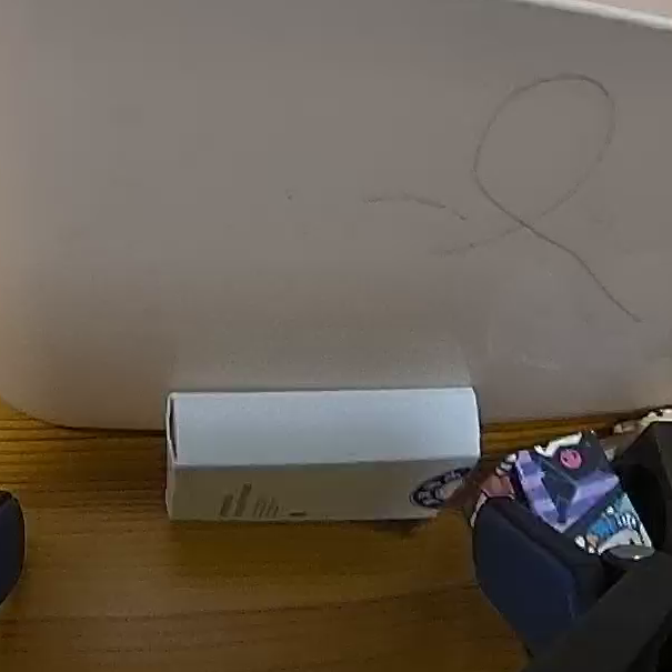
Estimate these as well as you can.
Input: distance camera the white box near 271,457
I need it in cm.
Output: about 14 cm
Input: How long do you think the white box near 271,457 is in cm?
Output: about 6 cm
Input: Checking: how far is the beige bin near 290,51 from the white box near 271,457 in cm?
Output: about 8 cm
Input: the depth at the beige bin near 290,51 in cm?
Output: about 9 cm
